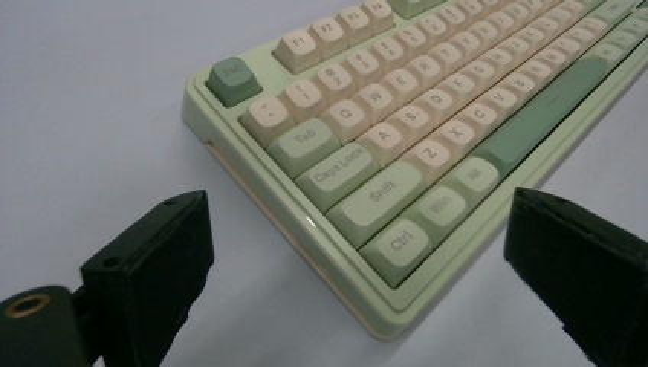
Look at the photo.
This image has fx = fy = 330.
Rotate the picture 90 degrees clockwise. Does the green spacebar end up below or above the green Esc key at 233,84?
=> Below.
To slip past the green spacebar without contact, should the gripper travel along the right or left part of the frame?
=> Left.
